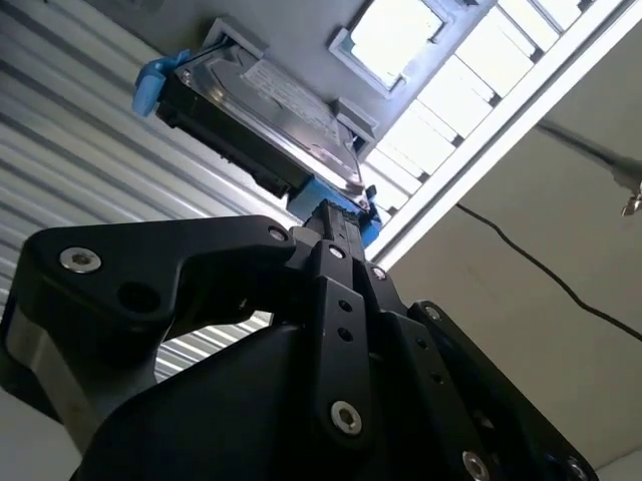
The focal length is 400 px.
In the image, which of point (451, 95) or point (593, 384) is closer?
point (451, 95)

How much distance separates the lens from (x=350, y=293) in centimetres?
10.1

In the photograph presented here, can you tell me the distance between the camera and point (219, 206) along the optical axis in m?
0.354

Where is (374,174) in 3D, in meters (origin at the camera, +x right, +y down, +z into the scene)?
(0.047, -0.054, 0.337)

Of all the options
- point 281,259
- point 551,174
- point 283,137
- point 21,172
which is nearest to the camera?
point 281,259

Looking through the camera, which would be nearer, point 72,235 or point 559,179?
point 72,235

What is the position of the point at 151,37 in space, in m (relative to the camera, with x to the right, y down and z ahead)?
(-0.119, -0.144, 0.281)

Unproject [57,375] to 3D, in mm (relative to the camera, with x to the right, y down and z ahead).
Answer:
(-45, 23, 67)

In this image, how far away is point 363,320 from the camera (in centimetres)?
9.3

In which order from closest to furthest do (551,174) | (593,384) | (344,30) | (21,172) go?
(344,30) → (21,172) → (551,174) → (593,384)

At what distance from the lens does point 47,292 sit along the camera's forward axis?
65 mm

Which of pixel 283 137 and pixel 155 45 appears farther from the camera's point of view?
pixel 155 45

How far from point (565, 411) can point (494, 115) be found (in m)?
1.513

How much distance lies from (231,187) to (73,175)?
136 mm

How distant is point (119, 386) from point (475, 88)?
0.311 meters

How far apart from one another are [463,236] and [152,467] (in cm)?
103.7

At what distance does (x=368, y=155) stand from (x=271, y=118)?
156mm

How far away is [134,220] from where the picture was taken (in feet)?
1.190

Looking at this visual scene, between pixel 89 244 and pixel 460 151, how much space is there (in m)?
0.305

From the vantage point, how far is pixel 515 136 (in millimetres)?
318

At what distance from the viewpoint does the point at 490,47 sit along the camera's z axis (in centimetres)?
28.3

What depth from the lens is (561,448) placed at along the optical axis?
8.2 centimetres

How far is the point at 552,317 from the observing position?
1.144 m
